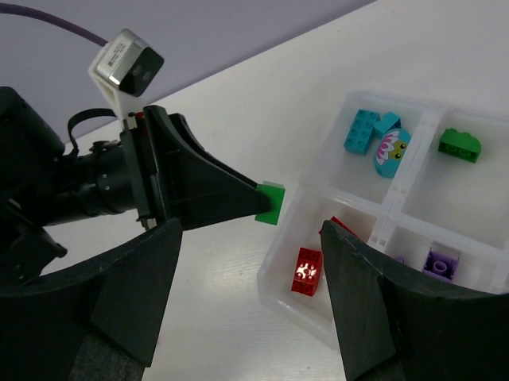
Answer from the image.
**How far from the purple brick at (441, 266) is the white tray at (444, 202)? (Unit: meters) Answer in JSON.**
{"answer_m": 0.09}

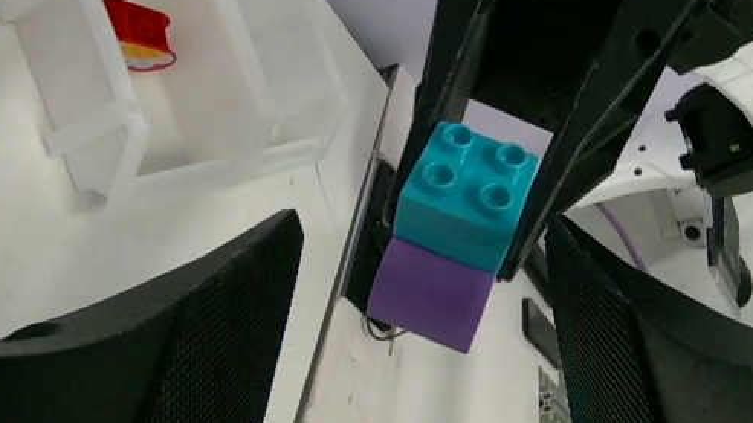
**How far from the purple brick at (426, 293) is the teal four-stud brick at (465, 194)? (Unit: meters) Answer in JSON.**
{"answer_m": 0.03}

